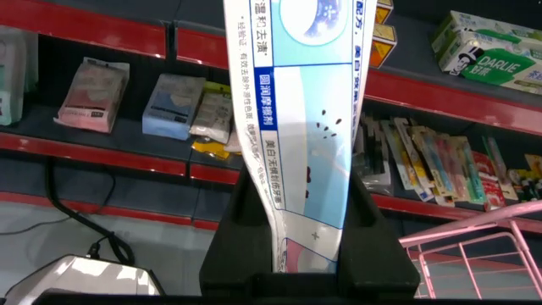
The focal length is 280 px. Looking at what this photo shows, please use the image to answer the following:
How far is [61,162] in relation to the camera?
3.493ft

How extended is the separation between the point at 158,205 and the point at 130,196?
0.359 ft

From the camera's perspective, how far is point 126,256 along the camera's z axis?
106.8 centimetres

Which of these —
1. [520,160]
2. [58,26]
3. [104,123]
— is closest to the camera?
[58,26]

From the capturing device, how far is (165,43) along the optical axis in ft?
1.243

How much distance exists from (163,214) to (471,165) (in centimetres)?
108.0

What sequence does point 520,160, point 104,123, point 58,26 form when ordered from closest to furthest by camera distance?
point 58,26 < point 104,123 < point 520,160

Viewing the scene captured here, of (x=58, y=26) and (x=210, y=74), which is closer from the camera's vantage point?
(x=58, y=26)

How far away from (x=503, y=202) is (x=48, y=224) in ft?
5.141

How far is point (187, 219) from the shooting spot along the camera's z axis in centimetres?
108.6

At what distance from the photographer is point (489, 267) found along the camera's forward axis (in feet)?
3.911

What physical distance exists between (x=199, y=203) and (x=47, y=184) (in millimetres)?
536

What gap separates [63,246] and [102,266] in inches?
12.96

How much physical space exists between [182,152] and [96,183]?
534 mm

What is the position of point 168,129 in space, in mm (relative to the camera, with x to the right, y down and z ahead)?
(-256, -65, 738)

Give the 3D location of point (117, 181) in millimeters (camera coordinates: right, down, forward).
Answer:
(-573, 107, 1082)

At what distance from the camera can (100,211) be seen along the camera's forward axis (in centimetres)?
106.6

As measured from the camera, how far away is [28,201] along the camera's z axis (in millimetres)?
1035

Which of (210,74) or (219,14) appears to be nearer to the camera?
(219,14)

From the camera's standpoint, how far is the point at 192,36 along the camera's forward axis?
1.207 feet

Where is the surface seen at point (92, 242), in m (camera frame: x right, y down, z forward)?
(-0.658, 0.337, 1.068)

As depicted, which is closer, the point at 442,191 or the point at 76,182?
the point at 442,191

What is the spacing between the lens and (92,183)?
41.79 inches
